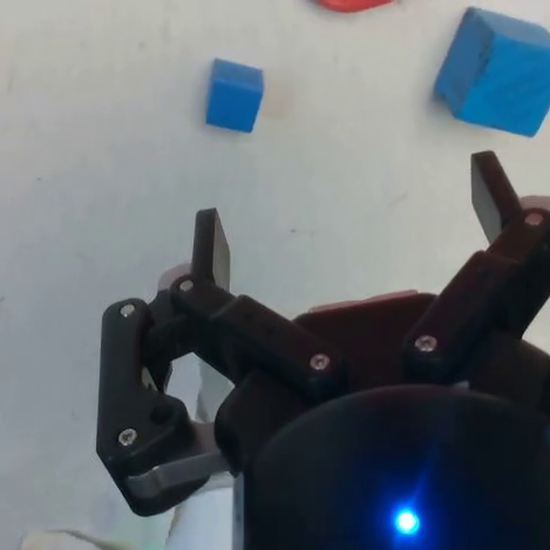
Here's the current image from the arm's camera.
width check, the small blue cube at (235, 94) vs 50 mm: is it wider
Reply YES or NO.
NO
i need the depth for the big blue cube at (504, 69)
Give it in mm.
383 mm
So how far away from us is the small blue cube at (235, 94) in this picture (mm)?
407 mm
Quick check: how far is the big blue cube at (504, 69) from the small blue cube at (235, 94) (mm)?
146 mm
